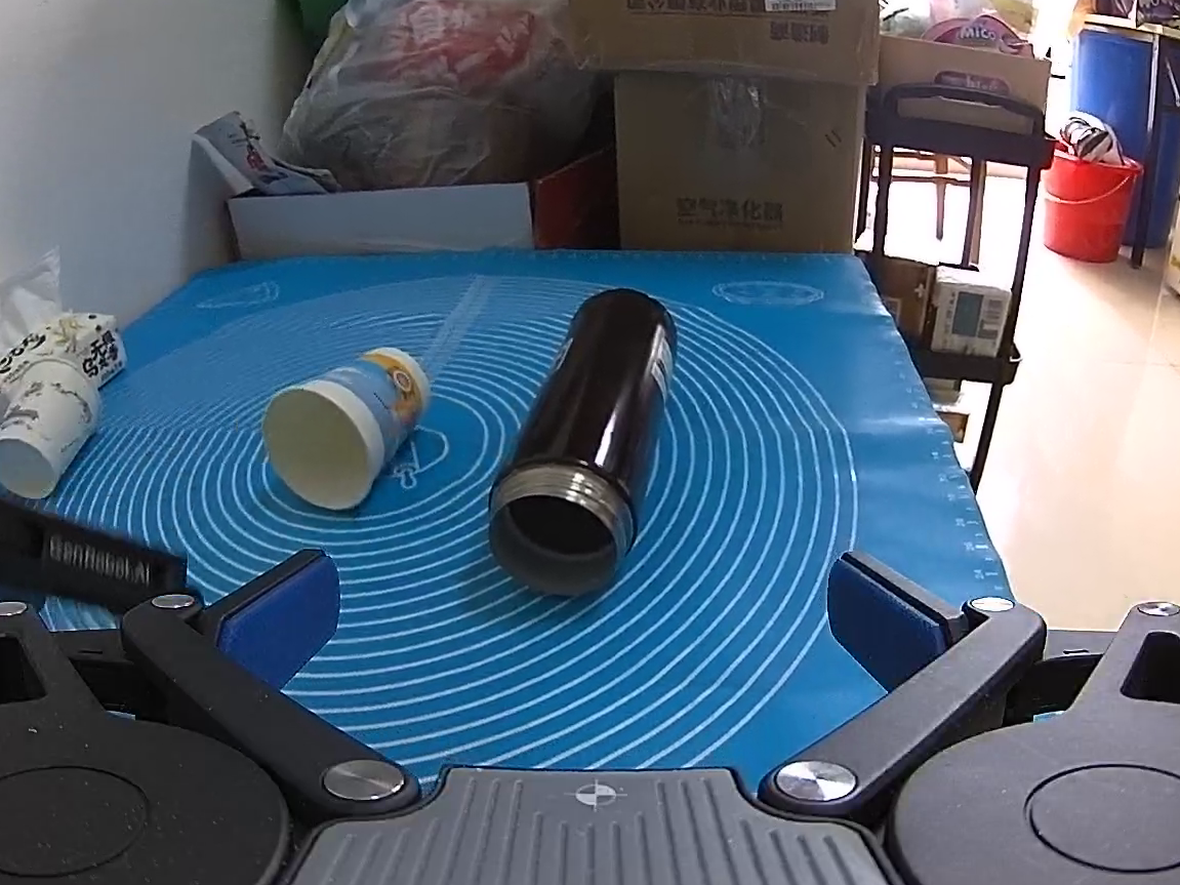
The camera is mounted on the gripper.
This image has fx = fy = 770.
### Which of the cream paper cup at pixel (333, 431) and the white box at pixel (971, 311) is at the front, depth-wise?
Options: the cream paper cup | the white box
the cream paper cup

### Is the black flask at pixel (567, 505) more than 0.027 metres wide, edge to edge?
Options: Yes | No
Yes

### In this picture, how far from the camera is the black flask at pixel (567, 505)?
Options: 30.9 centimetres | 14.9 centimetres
30.9 centimetres

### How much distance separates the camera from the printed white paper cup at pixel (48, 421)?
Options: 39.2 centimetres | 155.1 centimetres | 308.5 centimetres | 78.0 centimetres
39.2 centimetres

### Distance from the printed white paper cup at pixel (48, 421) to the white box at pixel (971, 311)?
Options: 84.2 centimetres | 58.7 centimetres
84.2 centimetres

